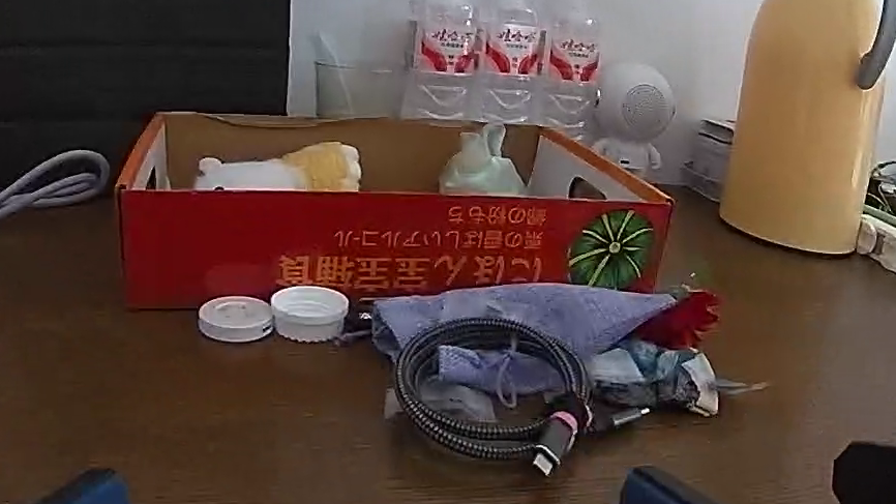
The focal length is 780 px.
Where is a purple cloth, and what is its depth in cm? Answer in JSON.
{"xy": [588, 321], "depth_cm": 36.7}
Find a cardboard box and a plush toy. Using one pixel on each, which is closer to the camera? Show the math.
Cardboard box: at (588, 223), depth: about 43.7 cm
Plush toy: at (329, 167), depth: about 52.6 cm
Comparison: 43.7 < 52.6
Closer: cardboard box
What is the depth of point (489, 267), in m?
0.438
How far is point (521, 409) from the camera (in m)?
0.348
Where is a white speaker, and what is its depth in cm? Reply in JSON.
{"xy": [634, 96], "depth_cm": 69.4}
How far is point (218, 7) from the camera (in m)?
0.574
